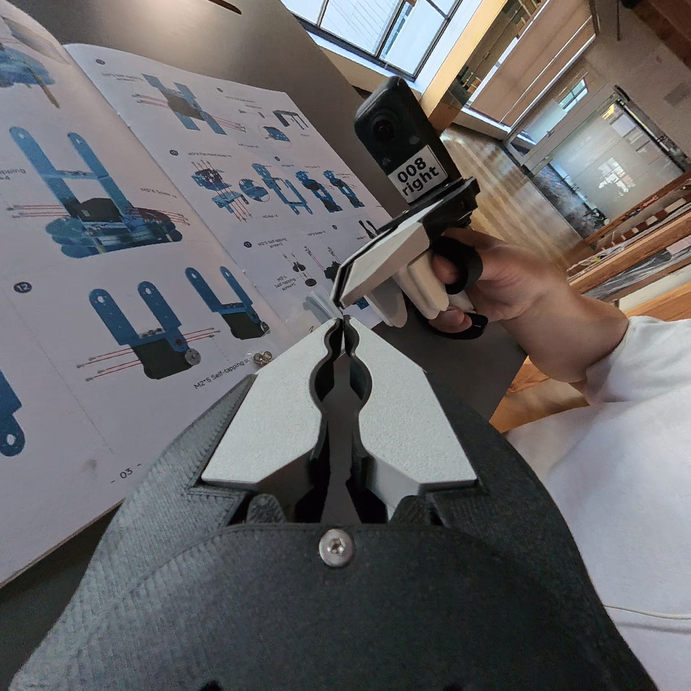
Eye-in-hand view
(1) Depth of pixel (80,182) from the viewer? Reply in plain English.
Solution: Maybe 148 mm.
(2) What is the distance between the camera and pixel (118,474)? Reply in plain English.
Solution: Estimated at 111 mm.
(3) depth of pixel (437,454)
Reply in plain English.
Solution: Its depth is about 70 mm.
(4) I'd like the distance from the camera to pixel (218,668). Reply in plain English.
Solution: Looks like 38 mm.
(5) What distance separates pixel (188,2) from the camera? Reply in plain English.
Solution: 332 mm, roughly.
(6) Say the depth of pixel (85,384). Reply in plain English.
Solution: Around 118 mm.
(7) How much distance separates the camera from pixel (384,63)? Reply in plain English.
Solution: Estimated at 4422 mm.
